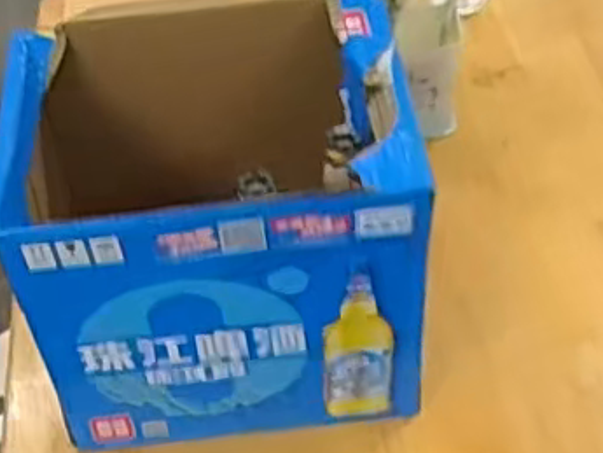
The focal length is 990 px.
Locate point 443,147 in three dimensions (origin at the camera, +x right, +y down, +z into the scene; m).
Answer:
(0.151, -0.084, 1.064)

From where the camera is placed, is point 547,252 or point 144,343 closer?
point 144,343

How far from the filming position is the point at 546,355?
34.85 inches

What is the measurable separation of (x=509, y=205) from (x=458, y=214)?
51mm

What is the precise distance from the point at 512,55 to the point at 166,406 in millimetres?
590

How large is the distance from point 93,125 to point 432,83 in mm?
375

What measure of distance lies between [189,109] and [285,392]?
24.8cm

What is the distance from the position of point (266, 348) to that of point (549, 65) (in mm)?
540

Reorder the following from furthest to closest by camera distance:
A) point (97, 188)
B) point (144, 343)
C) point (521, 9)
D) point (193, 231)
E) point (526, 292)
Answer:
point (521, 9)
point (526, 292)
point (97, 188)
point (144, 343)
point (193, 231)

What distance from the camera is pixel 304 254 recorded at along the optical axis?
680 mm

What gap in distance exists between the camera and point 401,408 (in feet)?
2.746

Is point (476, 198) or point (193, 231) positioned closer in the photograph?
point (193, 231)

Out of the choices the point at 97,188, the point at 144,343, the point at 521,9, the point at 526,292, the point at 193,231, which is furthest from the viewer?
the point at 521,9

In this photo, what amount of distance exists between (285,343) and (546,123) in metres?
0.460

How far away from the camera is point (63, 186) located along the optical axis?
82.7cm

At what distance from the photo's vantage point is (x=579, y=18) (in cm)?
115.1

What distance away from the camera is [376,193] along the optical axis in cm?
65.6

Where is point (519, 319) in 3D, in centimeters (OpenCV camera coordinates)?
(19.9, 8.4, 92.0)

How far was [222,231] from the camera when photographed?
65.9cm

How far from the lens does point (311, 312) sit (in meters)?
0.730

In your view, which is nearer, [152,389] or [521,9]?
[152,389]

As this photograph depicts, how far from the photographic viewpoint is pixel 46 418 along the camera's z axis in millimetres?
862

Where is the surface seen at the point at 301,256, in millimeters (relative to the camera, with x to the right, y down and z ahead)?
(0, 20, 680)
